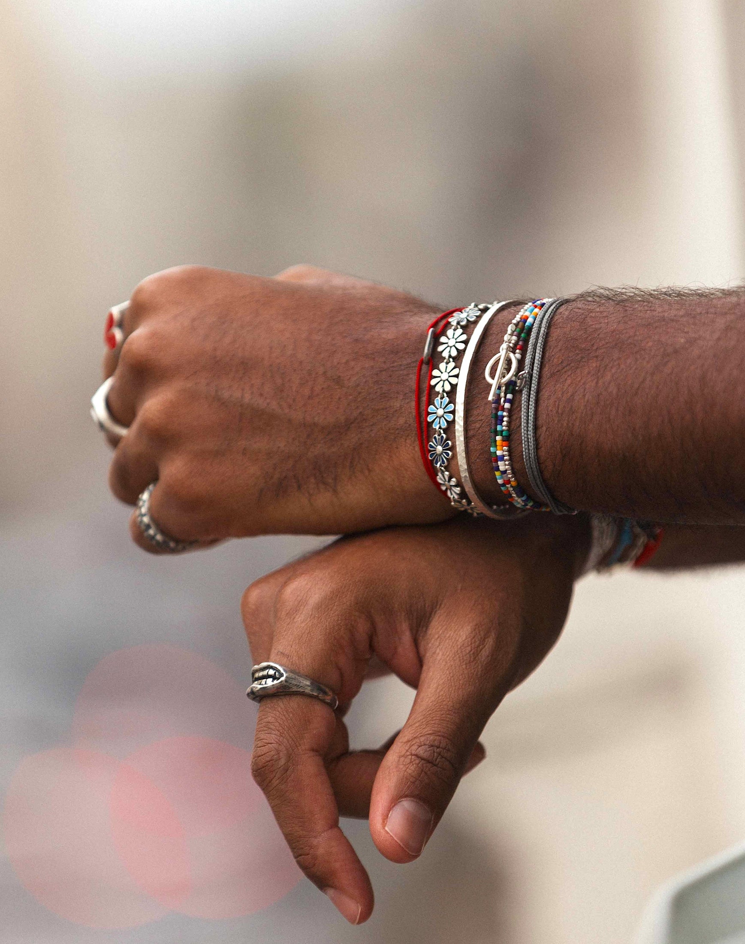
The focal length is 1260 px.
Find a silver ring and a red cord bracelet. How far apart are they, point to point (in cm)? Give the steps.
Silver ring: pixel (286, 685), depth ≈ 34.6 cm
Red cord bracelet: pixel (418, 397), depth ≈ 36.9 cm
Offset across the image ≈ 8.8 cm
Depth offset = 36.9 − 34.6 = 2.3 cm
Distance = √(offset across the image² + depth offset²) = √(8.8² + 2.3²) = 9.1 cm
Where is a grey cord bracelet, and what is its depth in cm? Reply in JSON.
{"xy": [533, 406], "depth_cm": 34.5}
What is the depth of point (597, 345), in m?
0.343
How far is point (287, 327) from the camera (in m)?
0.407
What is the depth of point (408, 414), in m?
0.375
